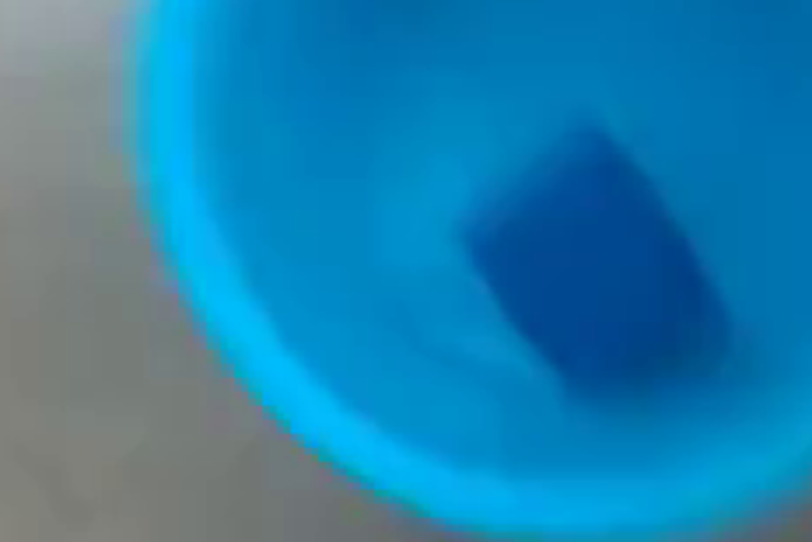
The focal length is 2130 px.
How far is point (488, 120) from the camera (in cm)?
31.8
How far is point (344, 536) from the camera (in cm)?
33.3
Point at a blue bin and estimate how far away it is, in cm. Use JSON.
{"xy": [558, 92], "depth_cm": 31.7}
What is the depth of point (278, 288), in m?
0.28
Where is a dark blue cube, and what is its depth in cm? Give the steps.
Location: (593, 257)
Edges: (527, 339), (670, 220)
Size in pixels = √((670 − 527)² + (339 − 220)²) = 186 px
Actual size ≈ 2.6 cm
Depth = focal length × actual size ÷ size in pixels = 2130 × 2.6 ÷ 186 = 29.8 cm
